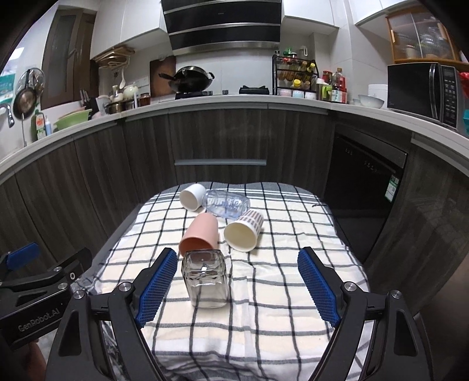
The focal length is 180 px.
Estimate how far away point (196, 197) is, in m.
0.493
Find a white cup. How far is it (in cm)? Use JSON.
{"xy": [191, 197], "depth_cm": 50.0}
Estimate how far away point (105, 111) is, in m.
1.221
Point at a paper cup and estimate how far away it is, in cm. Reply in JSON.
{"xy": [241, 233], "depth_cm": 37.1}
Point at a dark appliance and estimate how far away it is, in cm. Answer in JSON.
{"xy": [365, 170], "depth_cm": 61.0}
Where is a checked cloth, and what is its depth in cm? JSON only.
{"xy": [271, 333], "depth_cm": 22.0}
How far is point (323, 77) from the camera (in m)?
1.016
